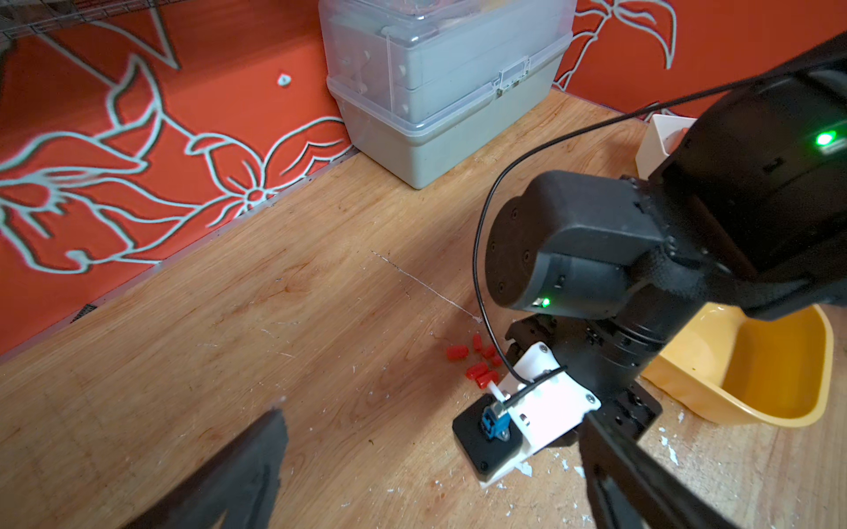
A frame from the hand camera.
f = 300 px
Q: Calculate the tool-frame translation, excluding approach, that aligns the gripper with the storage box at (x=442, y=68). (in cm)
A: right by 1.9, then up by 11.6
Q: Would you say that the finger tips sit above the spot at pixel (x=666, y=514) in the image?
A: Yes
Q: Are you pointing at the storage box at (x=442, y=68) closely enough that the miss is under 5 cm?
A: No
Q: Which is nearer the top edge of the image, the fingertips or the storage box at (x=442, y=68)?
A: The storage box at (x=442, y=68)
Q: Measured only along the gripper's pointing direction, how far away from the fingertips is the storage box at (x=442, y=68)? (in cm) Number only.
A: 37.2
